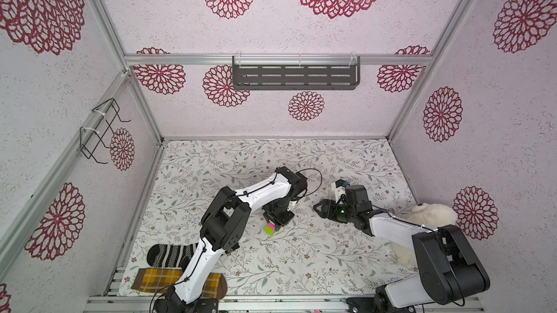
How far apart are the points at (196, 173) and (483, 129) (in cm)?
105.7
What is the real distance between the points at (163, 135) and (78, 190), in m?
0.569
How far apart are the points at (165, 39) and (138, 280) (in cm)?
85.2
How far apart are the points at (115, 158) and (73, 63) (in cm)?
34.7
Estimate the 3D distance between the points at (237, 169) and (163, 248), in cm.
44.1
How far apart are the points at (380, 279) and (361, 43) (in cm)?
84.6
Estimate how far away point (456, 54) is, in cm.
87.0
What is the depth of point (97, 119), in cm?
78.0
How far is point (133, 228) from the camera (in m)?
0.958
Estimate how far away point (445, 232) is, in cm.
50.2
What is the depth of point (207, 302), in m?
0.772
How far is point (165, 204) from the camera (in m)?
1.005
